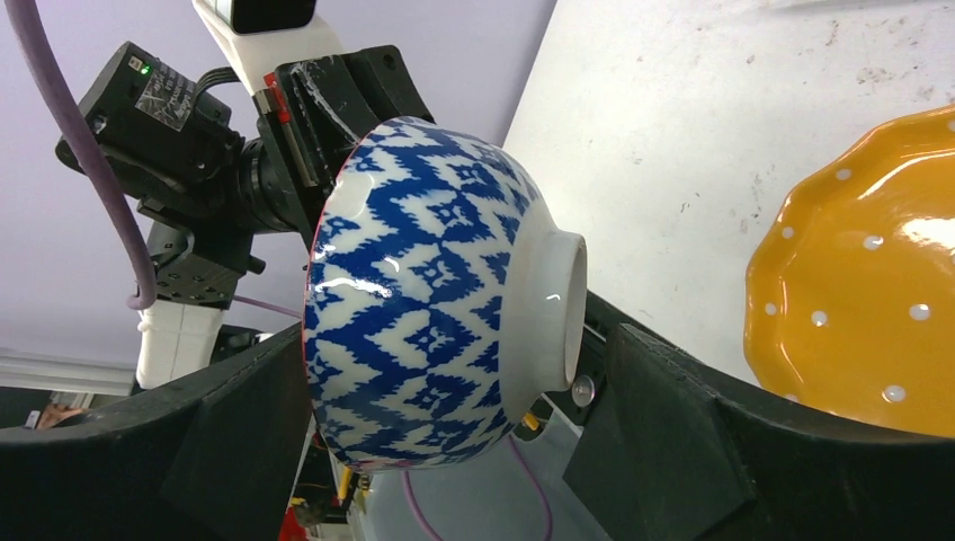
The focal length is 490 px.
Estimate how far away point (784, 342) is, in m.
0.284
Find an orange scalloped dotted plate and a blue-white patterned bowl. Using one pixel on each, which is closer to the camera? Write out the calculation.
Orange scalloped dotted plate: pixel (850, 276), depth ≈ 26.2 cm
Blue-white patterned bowl: pixel (446, 293), depth ≈ 11.6 cm
Depths: 11.6 < 26.2
Closer to the camera: blue-white patterned bowl
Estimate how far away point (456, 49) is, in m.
0.685
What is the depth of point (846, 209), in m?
0.270
